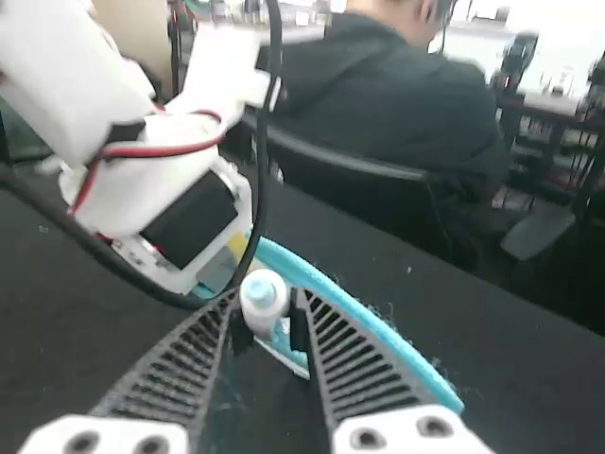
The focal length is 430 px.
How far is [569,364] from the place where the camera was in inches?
14.09

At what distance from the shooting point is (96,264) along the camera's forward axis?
436mm

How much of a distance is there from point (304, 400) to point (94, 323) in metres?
0.193

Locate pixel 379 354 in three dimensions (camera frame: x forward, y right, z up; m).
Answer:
(0.097, 0.018, -0.030)

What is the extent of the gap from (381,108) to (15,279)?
1.592 ft

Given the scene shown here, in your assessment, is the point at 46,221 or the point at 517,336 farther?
the point at 46,221

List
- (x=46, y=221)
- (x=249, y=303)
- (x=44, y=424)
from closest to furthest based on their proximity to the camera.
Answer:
(x=249, y=303) < (x=44, y=424) < (x=46, y=221)

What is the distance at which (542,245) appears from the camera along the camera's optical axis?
680 mm

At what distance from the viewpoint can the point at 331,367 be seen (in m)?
0.094

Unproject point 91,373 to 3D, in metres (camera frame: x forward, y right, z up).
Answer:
(0.326, -0.157, -0.114)

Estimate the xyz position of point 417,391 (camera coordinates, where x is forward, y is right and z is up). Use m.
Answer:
(0.087, 0.024, -0.034)

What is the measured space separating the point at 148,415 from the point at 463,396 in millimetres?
305

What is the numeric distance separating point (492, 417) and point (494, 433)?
0.013 m

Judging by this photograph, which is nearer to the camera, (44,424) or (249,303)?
(249,303)

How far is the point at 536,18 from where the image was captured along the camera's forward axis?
6.112 feet

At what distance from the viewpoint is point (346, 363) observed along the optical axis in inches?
3.75

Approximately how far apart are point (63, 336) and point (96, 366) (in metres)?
0.049

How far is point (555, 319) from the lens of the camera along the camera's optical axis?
40.3 cm

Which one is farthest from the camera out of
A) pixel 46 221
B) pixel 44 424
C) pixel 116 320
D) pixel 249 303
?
pixel 46 221

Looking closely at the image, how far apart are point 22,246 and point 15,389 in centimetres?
19.5

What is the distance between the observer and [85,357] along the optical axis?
0.338 m

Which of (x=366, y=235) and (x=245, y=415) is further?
(x=366, y=235)

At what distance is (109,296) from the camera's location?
15.67 inches
